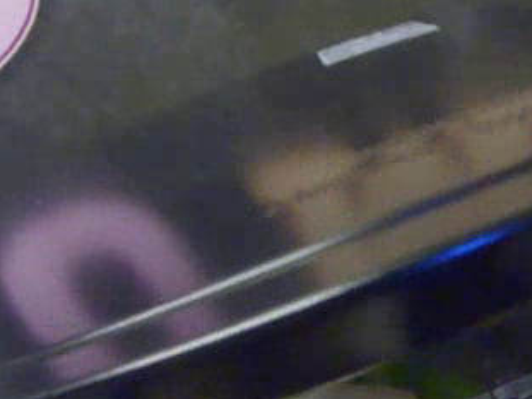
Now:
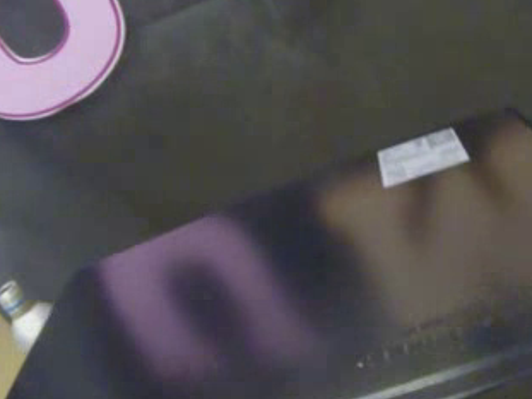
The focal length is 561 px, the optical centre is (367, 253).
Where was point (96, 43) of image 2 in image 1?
[9, 12]
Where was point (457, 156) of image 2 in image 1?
[419, 30]
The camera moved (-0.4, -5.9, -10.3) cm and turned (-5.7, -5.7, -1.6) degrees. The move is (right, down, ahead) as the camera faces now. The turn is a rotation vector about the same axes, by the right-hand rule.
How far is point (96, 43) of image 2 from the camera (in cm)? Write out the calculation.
Match in image 1: (9, 12)
Lens distortion: too large to triangulate
Depth ≈ 52.8 cm
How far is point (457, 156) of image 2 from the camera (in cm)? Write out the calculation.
Match in image 1: (419, 30)
Lens distortion: too large to triangulate
Depth ≈ 29.7 cm
